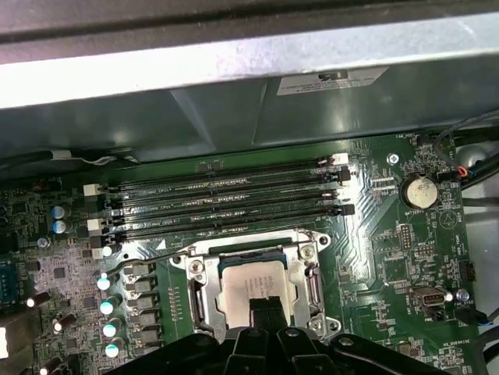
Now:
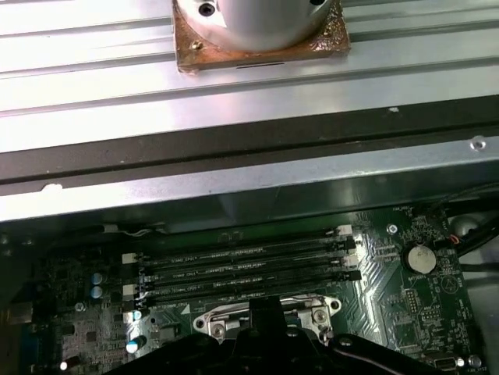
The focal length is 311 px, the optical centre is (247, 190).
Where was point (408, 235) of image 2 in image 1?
[410, 166]
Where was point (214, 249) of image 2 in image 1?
[191, 180]
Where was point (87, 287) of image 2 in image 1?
[49, 222]
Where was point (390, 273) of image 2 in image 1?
[386, 207]
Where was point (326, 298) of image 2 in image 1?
[314, 233]
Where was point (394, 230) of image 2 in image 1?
[395, 160]
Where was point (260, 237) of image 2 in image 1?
[244, 166]
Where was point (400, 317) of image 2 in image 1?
[392, 253]
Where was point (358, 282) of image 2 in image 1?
[350, 217]
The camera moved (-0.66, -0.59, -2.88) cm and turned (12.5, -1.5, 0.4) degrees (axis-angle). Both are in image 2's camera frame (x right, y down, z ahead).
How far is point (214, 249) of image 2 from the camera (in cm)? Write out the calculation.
Same point in image 1: (191, 180)
Lens distortion: small
With the camera's turn undone = (191, 180) rotated by (-12.5, 1.5, -0.4) degrees = (199, 249)
Shift in x = 199 - 214 = -15 px
Pixels from centre = 199 - 247 = -48 px
Depth = (focal length * move right - pixels from centre * move ahead) / shift = (311 * (-0.66) - (-48) * (-2.88)) / (-15) = (-205.26 - 138.24) / (-15) = -343.5 / (-15) = 22.9 cm
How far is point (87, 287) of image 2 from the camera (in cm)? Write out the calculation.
Same point in image 1: (49, 222)
Lens distortion: small
With the camera's turn undone = (49, 222) rotated by (-12.5, 1.5, -0.4) degrees = (52, 294)
Shift in x = 52 - 87 = -35 px
Pixels from centre = 52 - 247 = -195 px
Depth = (focal length * move right - pixels from centre * move ahead) / shift = (311 * (-0.66) - (-195) * (-2.88)) / (-35) = (-205.26 - 561.6) / (-35) = -766.86 / (-35) = 21.9 cm
